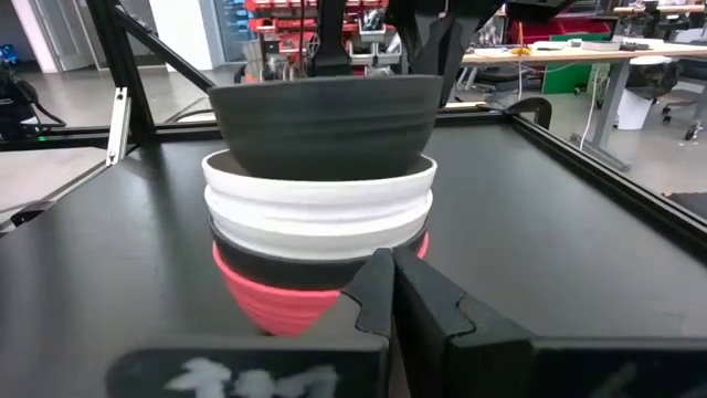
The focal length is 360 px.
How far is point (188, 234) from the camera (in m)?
0.386
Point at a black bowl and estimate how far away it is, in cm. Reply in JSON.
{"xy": [320, 128], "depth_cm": 16.0}
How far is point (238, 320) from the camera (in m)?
0.279
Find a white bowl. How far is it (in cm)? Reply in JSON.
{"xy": [298, 239], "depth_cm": 17.3}
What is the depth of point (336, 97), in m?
0.154
